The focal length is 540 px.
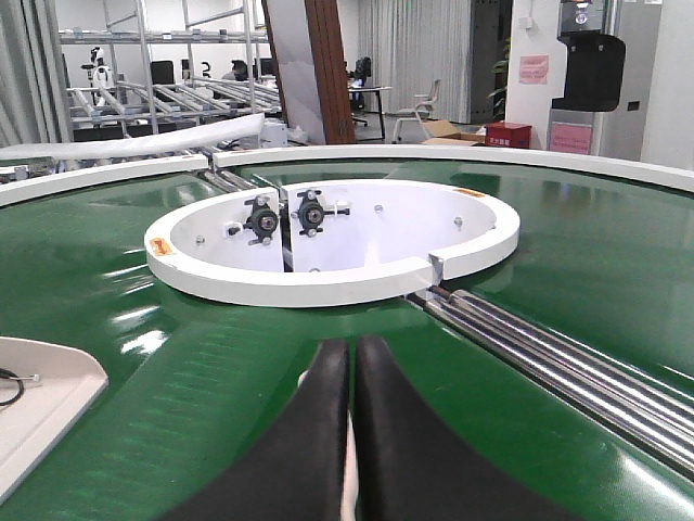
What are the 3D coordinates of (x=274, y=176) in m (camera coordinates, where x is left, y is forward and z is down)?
(0.206, 1.515, -0.185)

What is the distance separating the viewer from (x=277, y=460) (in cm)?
7.3

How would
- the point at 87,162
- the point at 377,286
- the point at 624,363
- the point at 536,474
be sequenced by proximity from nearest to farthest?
the point at 536,474 → the point at 624,363 → the point at 377,286 → the point at 87,162

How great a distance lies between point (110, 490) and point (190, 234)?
61.3 centimetres

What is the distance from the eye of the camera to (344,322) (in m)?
0.651

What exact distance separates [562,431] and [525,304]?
0.260 metres

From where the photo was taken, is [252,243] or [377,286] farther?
[252,243]

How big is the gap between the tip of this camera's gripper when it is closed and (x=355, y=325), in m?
0.530

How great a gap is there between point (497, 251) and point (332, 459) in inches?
29.51

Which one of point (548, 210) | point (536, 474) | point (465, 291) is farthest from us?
point (548, 210)

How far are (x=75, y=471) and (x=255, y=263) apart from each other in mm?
724

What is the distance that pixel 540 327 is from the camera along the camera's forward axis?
2.100ft

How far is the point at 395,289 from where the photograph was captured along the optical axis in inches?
27.55

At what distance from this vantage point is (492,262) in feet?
2.612

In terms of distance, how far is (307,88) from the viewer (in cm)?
219.6

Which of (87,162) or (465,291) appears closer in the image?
(465,291)

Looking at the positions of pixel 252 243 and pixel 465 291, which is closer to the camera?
pixel 465 291

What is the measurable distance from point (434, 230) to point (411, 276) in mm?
455

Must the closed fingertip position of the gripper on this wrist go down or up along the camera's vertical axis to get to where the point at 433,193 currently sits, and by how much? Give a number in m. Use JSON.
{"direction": "up", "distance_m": 0.133}

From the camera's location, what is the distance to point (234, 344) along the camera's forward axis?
23.86 inches

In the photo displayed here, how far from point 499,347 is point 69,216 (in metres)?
0.943

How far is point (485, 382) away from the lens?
53.0 centimetres

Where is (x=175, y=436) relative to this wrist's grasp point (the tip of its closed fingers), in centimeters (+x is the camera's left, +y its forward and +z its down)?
(14.9, 34.4, 13.9)

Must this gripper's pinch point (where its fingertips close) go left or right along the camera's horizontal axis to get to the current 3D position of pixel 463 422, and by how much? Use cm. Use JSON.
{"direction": "right", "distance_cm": 10.2}

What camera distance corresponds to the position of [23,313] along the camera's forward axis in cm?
69.7

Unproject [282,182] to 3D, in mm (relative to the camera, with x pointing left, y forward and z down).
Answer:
(174, 1426, -157)

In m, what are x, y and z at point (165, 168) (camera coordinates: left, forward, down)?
(0.514, 1.515, -0.206)
